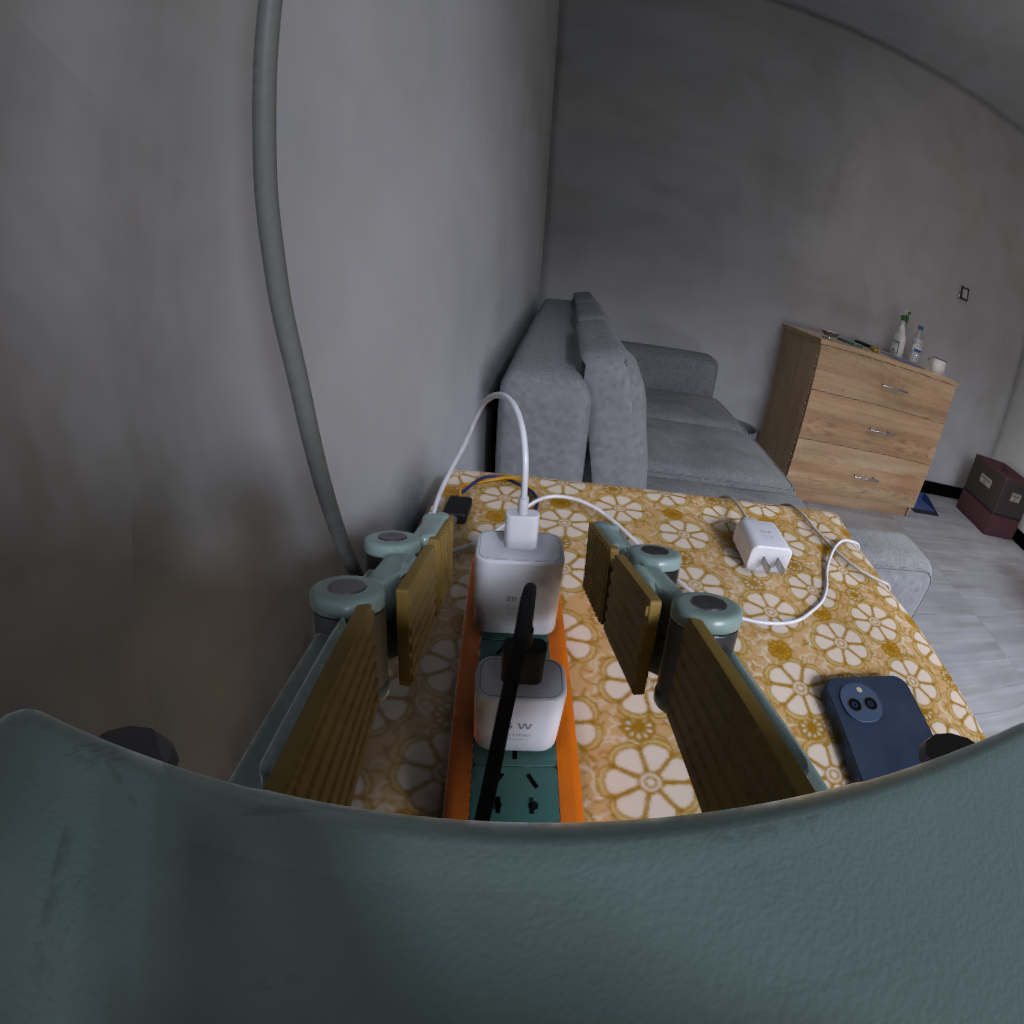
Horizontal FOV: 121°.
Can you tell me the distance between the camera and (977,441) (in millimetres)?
2193

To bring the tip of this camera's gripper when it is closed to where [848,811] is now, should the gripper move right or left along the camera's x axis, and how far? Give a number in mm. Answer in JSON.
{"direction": "right", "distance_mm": 22}

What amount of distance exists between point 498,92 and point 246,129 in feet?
2.114

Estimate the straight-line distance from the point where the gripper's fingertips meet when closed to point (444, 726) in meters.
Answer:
0.092

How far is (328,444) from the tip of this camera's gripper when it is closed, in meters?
0.131

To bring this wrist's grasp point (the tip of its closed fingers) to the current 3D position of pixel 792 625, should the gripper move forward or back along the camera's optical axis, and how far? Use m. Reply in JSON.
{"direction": "forward", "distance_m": 0.092}

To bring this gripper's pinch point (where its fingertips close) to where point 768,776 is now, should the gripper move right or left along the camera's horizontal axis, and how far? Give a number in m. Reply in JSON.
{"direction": "right", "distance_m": 0.039}

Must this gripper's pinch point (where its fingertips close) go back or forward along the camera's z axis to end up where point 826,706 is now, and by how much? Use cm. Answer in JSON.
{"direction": "forward", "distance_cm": 2.7}

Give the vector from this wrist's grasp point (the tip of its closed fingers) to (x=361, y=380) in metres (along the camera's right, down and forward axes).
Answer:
(-0.097, -0.105, 0.085)

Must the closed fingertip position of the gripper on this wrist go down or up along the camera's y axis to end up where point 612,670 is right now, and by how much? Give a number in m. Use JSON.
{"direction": "down", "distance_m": 0.065}

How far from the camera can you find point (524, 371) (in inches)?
29.53

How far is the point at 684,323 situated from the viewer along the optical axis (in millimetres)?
2210

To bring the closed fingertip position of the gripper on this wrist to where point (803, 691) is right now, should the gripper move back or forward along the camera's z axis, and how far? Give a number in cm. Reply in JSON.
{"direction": "forward", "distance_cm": 4.1}

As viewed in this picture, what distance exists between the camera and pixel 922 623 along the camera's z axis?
135.3 cm

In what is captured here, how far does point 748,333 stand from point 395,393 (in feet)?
7.876

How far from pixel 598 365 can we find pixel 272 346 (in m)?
0.618

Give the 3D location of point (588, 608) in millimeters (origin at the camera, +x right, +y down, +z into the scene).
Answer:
(49, 62, 303)

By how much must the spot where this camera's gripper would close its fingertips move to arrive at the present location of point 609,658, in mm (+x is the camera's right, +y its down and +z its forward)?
(52, 61, 67)

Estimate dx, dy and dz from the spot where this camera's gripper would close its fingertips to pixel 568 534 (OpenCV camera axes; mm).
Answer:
(41, -6, 179)

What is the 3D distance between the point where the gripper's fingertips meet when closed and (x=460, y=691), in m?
0.064
